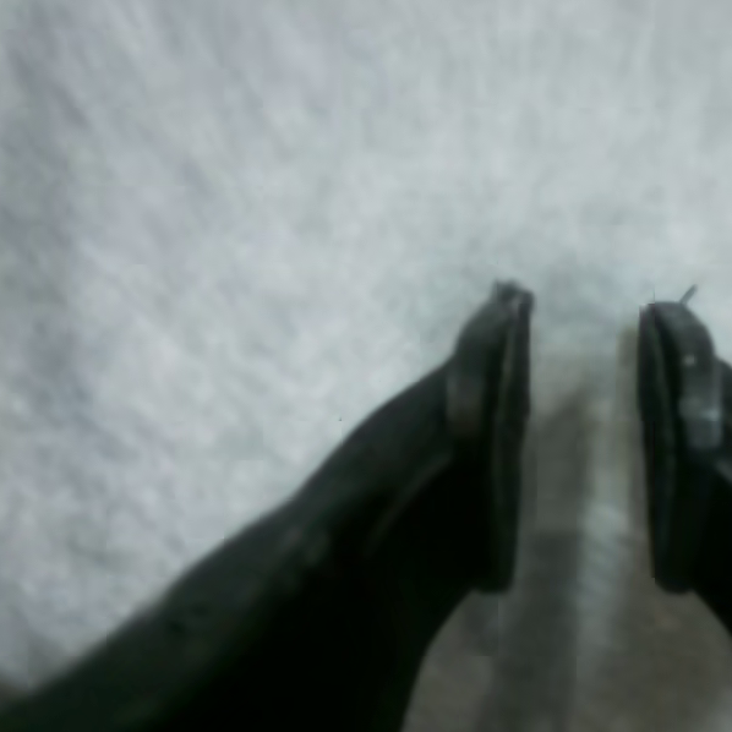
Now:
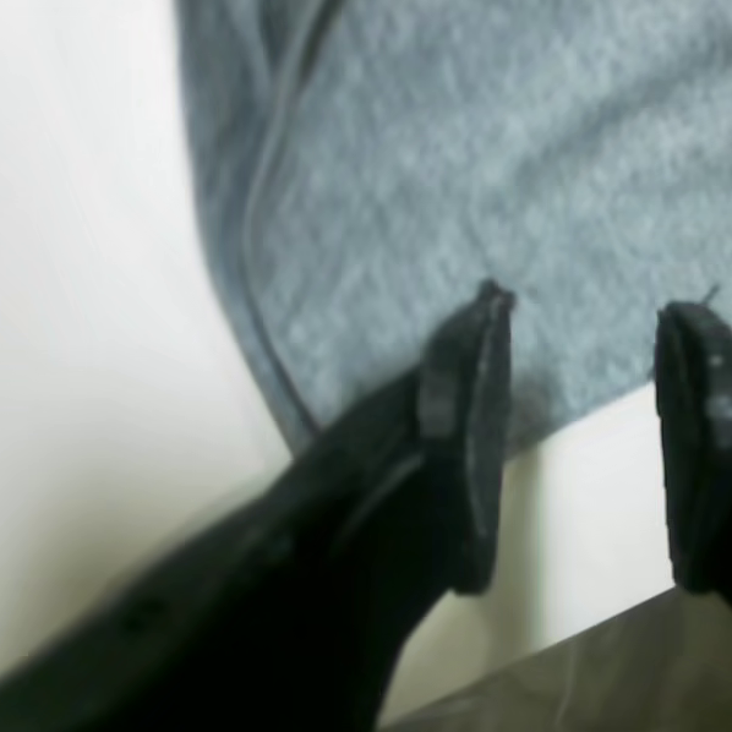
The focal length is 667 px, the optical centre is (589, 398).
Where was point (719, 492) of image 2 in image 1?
on the gripper
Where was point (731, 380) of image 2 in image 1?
on the gripper
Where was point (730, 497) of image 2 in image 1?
on the gripper
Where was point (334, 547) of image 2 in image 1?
on the gripper
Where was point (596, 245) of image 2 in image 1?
hidden
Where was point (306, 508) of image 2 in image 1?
on the gripper
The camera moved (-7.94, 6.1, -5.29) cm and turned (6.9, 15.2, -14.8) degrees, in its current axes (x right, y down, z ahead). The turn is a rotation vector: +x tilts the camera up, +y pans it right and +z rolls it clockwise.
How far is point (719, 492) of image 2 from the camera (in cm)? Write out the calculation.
In image 1: it moves with the camera, so can't triangulate
Depth by eye ≈ 8.1 cm
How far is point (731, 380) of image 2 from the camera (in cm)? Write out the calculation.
In image 1: it moves with the camera, so can't triangulate
Depth by eye ≈ 8.0 cm
